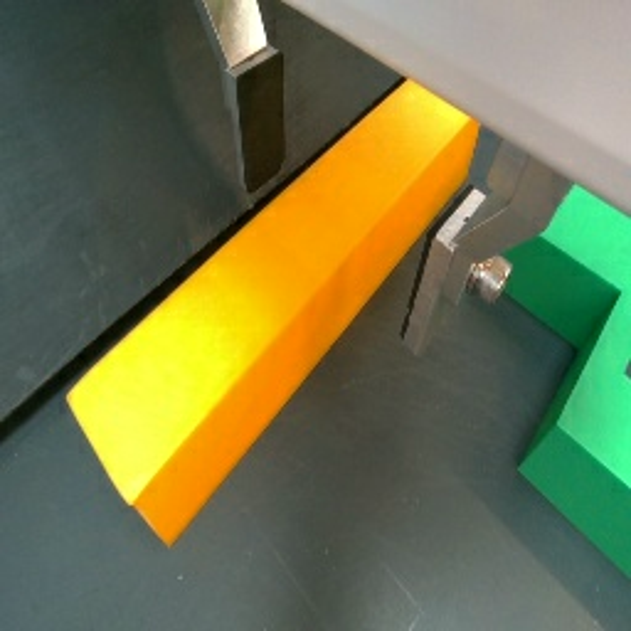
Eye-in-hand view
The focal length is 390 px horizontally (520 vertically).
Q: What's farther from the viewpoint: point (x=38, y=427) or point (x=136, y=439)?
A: Point (x=38, y=427).
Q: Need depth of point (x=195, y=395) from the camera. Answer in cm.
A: 11.6 cm.
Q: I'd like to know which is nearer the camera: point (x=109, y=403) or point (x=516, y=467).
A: Point (x=109, y=403).
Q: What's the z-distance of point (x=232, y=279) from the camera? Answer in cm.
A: 13.6 cm.
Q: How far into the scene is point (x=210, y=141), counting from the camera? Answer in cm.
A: 18.3 cm.
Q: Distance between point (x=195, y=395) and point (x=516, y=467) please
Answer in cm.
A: 11.5 cm.
